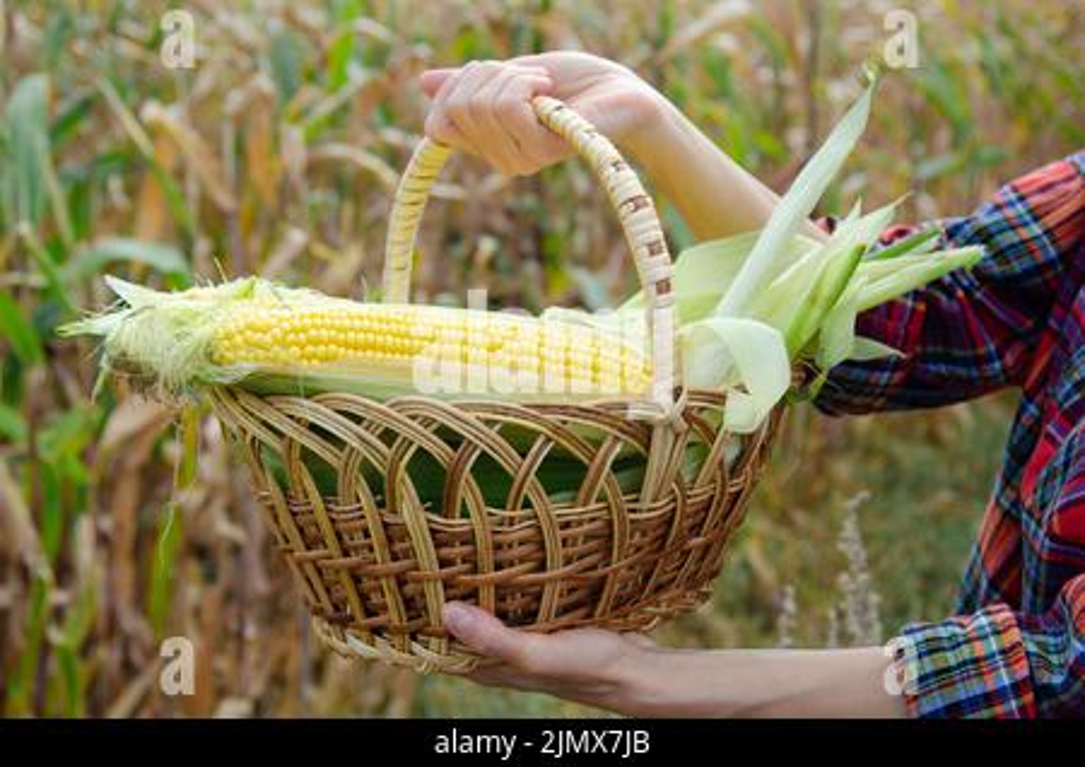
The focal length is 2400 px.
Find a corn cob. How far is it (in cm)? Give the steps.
Pixel: (360, 346)
Edges: (71, 326), (649, 370)
Span in the image = √((649 - 71)² + (370 - 326)²) = 580 px
Actual span ≈ 29.2 cm
Distance = focal length · actual span / span in the image = 2400 · 29.2 / 580 = 120.8 cm
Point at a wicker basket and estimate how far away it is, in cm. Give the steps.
Pixel: (531, 531)
Edges: (276, 536), (777, 411)
Span in the image = √((777 - 276)² + (536 - 411)²) = 516 px
Actual span ≈ 26.0 cm
Distance = focal length · actual span / span in the image = 2400 · 26.0 / 516 = 120.9 cm
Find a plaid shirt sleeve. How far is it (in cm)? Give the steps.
Pixel: (965, 309)
Edges: (854, 413), (1078, 160)
Span in the image = √((1078 - 854)² + (413 - 160)²) = 338 px
Actual span ≈ 20.9 cm
Distance = focal length · actual span / span in the image = 2400 · 20.9 / 338 = 148.4 cm
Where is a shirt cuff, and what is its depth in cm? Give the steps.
Pixel: (965, 666)
Edges: (895, 659), (1028, 671)
Span in the image = √((1028 - 895)² + (671 - 659)²) = 134 px
Actual span ≈ 6.9 cm
Distance = focal length · actual span / span in the image = 2400 · 6.9 / 134 = 123.6 cm
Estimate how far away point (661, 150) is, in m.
1.39
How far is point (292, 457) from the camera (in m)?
1.20
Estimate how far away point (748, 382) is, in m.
1.20
